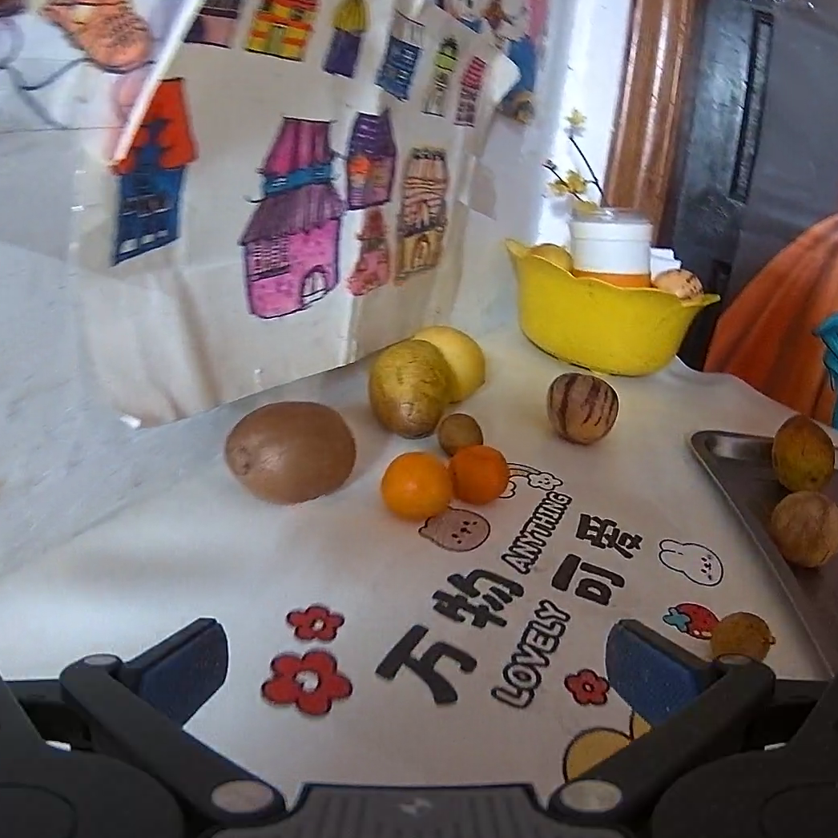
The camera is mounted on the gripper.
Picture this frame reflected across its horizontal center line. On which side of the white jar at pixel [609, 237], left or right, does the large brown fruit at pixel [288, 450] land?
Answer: Left
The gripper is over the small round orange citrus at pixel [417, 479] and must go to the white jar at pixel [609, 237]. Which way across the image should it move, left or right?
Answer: Right
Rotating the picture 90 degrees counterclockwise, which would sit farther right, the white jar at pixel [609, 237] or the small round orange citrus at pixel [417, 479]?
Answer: The small round orange citrus
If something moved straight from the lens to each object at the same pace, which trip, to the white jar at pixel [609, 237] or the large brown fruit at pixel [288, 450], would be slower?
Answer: The white jar
